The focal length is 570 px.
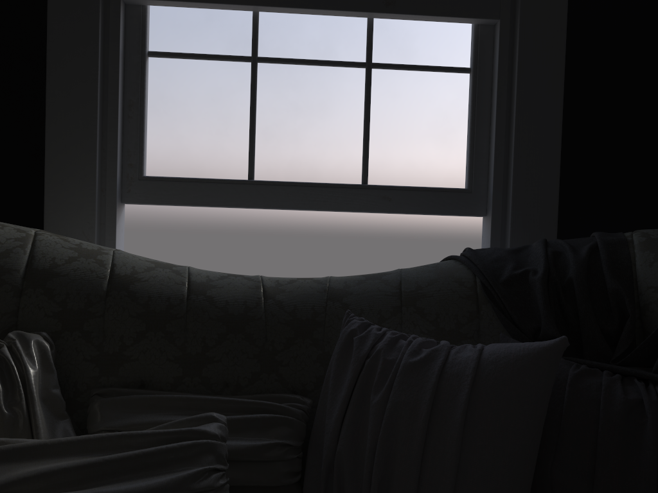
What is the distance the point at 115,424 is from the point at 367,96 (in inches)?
56.8

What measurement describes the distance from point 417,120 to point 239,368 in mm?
1206

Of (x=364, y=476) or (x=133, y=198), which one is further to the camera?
(x=133, y=198)

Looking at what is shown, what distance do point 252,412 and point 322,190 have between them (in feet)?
3.24

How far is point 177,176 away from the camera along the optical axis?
6.95 ft

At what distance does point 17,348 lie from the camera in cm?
129

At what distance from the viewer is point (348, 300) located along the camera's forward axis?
1.58 meters

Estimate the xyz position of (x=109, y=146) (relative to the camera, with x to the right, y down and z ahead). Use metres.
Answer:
(-0.78, -0.40, 2.02)

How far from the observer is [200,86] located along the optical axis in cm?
211

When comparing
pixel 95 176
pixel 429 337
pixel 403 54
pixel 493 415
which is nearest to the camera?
pixel 493 415

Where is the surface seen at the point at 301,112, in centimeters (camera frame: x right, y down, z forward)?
(-10, -55, 214)

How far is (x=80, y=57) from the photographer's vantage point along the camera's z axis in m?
1.98

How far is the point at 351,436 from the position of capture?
124cm

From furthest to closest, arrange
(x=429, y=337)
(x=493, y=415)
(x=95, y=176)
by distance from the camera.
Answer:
(x=95, y=176)
(x=429, y=337)
(x=493, y=415)

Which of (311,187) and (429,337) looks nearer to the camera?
(429,337)

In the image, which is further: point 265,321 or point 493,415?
point 265,321

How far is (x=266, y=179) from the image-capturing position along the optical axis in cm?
214

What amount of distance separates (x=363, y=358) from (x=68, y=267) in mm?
818

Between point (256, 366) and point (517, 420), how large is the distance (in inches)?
26.0

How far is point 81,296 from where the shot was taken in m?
1.47

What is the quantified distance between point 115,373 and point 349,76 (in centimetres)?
135

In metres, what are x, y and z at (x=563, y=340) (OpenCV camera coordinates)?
(0.50, 0.18, 1.22)

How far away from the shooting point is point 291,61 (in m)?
2.12
